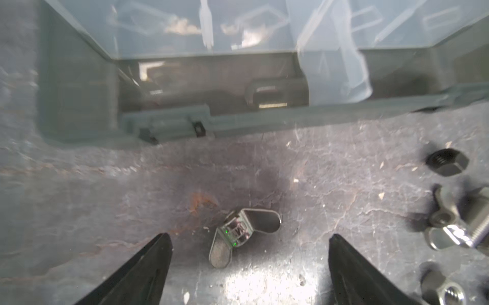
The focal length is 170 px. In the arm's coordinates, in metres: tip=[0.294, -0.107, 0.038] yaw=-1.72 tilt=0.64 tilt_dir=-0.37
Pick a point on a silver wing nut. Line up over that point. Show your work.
Silver wing nut: at (244, 229)
Spot straight below the gripper: (239, 229)
Gap right in the image ≈ 0.004 m
Gap up in the image ≈ 0.000 m
Image right, in the arm's axes = (cos(yaw), sin(yaw)) = (cos(-1.72), sin(-1.72)) = (-0.149, -0.989)
Image up, in the arm's axes = (-sin(yaw), cos(yaw)) = (0.989, -0.149)
Move = gap right * image right + gap up * image up = 0.004 * (-0.149, -0.989) + 0.000 * (0.989, -0.149) = (-0.001, -0.004) m
New position = tip + move = (0.294, -0.107) + (-0.001, -0.004) = (0.293, -0.111) m
Distance to move = sqrt((-0.001)^2 + (-0.004)^2) = 0.004 m
Lined up to begin with (within 0.02 m)? 0.004 < 0.02, so yes
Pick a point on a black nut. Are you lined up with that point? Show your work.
Black nut: at (447, 162)
Spot straight below the gripper: (239, 229)
Gap right in the image ≈ 0.168 m
Gap up in the image ≈ 0.045 m
Image right, in the arm's axes = (cos(yaw), sin(yaw)) = (cos(-1.72), sin(-1.72)) = (-0.149, -0.989)
Image up, in the arm's axes = (-sin(yaw), cos(yaw)) = (0.989, -0.149)
Move = gap right * image right + gap up * image up = 0.168 * (-0.149, -0.989) + 0.045 * (0.989, -0.149) = (0.019, -0.173) m
New position = tip + move = (0.294, -0.107) + (0.019, -0.173) = (0.313, -0.280) m
Distance to move = sqrt(0.019^2 + (-0.173)^2) = 0.174 m
Lined up (within 0.02 m)? 0.174 >= 0.02, so no
